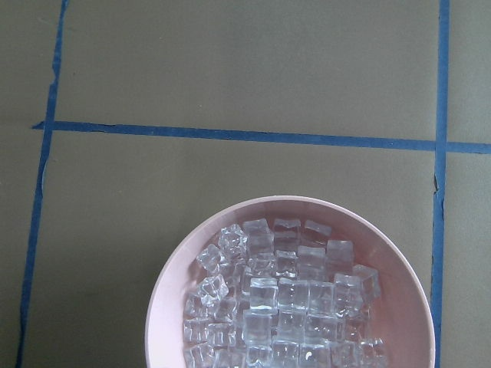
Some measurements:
Question: If the left and right halves of the photo were swapped, would the part of the pink bowl near x=403, y=323 end up in the right half?
A) no
B) yes
Answer: A

Question: If the camera rolled a full turn around its lens axis, which side of the image would the pink bowl near x=403, y=323 be on, left or right?
A) left
B) right
Answer: B

